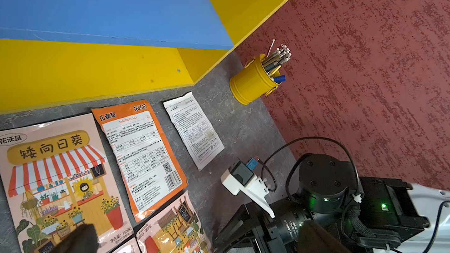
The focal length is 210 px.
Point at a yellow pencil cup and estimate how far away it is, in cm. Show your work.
Location: (252, 83)
Opposite edges: (231, 90), (266, 73)
Apparent size = √((266 − 231)² + (90 − 73)²) = 39 px
Actual size ≈ 11.2 cm
Depth = focal length × actual size / apparent size = 210 × 11.2 / 39 = 60.3 cm
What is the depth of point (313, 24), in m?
0.650
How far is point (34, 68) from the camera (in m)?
0.292
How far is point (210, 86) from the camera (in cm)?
56.7
